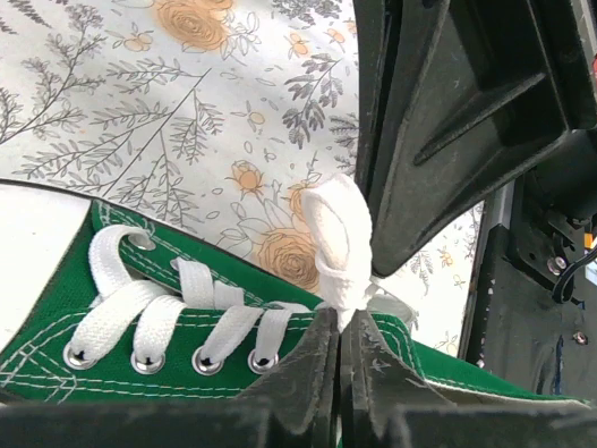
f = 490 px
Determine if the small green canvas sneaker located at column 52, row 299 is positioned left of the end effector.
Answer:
Yes.
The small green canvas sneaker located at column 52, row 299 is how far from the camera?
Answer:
15 centimeters.
